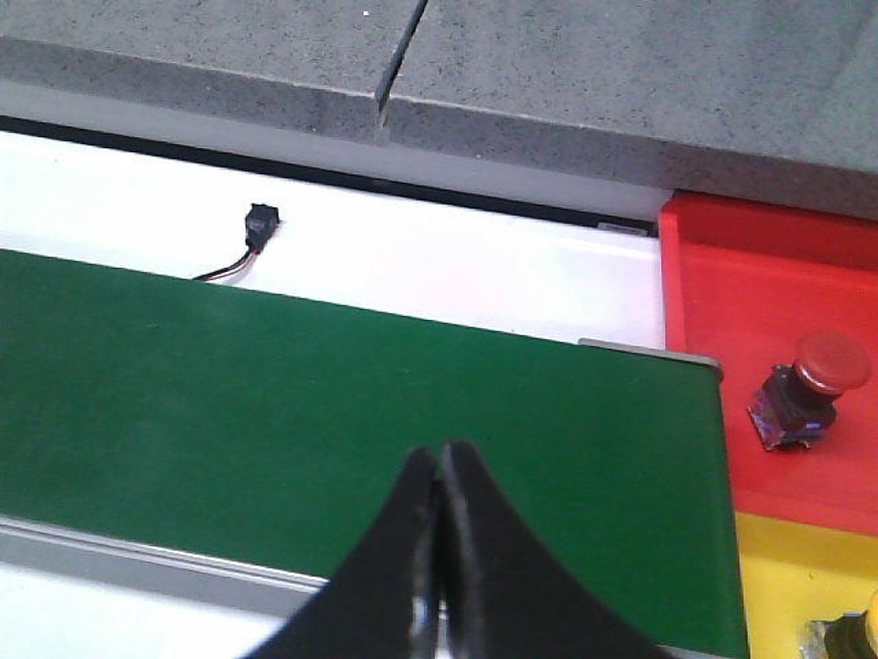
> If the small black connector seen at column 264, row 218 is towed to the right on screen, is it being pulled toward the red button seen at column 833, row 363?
yes
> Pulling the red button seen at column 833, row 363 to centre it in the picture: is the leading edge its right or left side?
left
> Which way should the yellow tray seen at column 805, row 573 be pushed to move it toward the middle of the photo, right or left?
left
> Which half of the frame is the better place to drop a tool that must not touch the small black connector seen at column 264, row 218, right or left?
right
